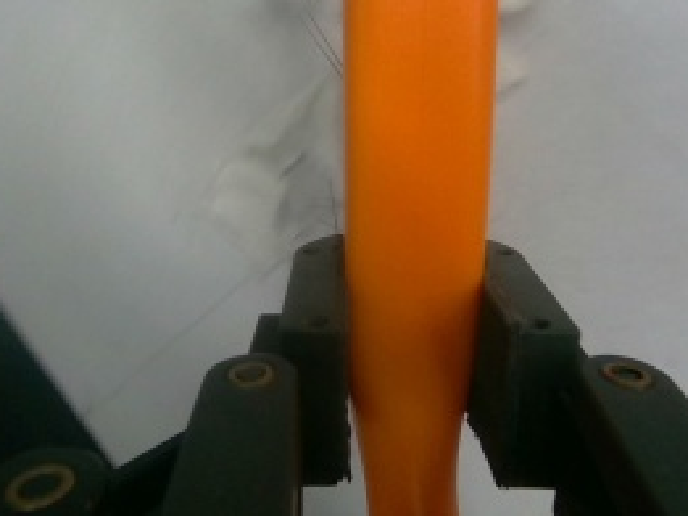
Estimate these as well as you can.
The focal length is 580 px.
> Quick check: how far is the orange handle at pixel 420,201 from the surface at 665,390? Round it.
Roughly 4 centimetres.
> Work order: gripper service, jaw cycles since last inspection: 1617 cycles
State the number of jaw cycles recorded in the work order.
The work order records 1617 cycles.
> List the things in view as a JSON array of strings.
["smooth orange object", "dark gripper jaws", "pale whitish surface", "thin dark lines", "dark area at the left edge"]
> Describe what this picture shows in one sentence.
A dark gripper holds a smooth, bright orange object between its two jaws, in front of a pale, whitish surface.
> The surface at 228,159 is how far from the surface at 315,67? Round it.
Roughly 4 centimetres.
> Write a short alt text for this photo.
A bright orange object clamped between dark gripper jaws over a pale surface.
